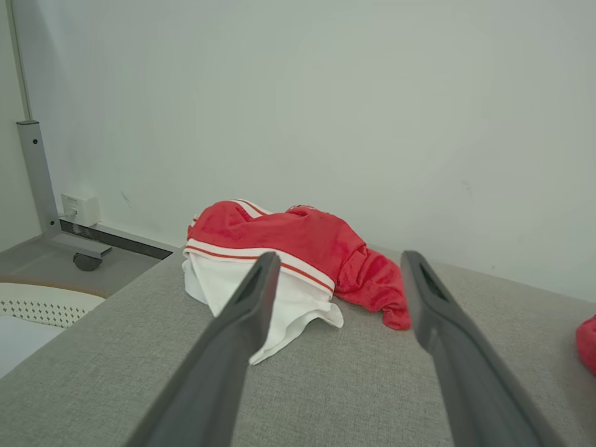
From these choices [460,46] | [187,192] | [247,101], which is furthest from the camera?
[187,192]

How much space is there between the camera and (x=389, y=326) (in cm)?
28.2

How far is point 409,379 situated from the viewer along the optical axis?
234 millimetres

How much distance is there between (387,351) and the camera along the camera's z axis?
0.257 meters

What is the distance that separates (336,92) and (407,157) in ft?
0.664

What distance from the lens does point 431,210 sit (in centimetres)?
65.7

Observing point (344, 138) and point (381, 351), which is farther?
point (344, 138)

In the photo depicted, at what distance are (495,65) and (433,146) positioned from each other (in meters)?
0.185

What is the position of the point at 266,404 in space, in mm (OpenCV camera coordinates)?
(-21, 122, 210)

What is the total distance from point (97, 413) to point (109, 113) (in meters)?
0.795

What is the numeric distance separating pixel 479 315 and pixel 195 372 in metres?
0.343

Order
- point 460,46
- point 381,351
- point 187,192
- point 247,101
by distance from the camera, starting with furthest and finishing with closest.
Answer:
1. point 187,192
2. point 247,101
3. point 460,46
4. point 381,351

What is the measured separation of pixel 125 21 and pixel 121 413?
790 millimetres

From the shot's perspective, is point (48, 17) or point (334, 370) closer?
point (334, 370)

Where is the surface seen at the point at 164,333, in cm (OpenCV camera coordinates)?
(-11.0, 9.1, 26.5)

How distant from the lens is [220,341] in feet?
0.234

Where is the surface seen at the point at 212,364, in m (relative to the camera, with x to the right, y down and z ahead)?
(-0.018, 0.030, 0.067)

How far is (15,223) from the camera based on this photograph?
0.761 meters

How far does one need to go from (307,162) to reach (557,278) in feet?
2.089

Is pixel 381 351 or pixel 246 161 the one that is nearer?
pixel 381 351

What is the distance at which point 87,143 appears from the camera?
2.808 ft

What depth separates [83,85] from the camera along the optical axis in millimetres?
786

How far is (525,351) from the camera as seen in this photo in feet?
0.889
